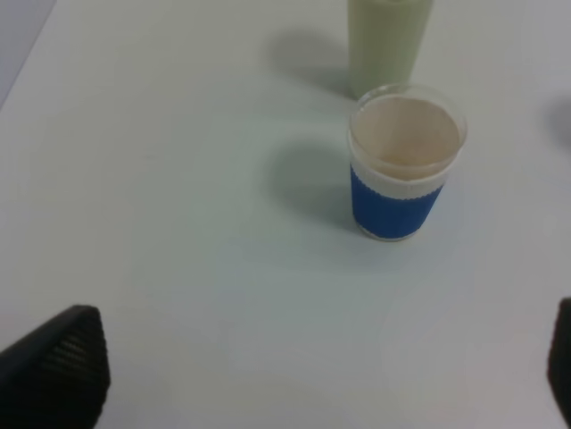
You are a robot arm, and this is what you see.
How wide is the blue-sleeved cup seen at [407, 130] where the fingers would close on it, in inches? 2.7 inches
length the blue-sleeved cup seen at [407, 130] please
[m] 0.110 metres
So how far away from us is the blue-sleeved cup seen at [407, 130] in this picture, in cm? 37.9 centimetres
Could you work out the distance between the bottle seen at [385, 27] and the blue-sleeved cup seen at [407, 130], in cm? 8.8 centimetres
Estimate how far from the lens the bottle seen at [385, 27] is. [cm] 41.0 centimetres
